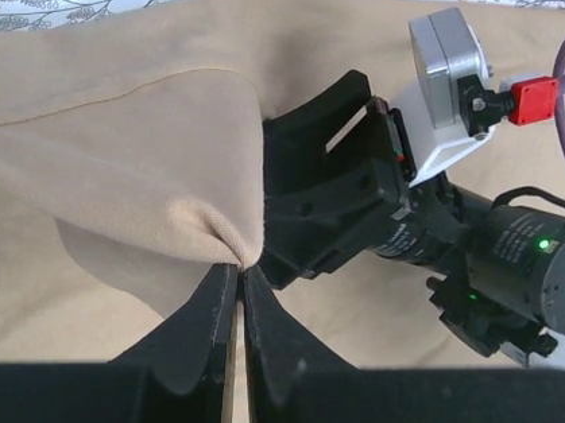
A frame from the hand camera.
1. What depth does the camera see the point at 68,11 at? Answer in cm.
27.4
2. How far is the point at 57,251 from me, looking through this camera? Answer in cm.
30.7
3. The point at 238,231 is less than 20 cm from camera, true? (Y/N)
Y
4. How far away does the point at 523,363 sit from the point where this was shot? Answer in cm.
34.8
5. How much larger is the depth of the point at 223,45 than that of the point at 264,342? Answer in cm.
22.0
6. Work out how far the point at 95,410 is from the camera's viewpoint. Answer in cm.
3.0
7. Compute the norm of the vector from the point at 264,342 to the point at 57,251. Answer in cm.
25.8
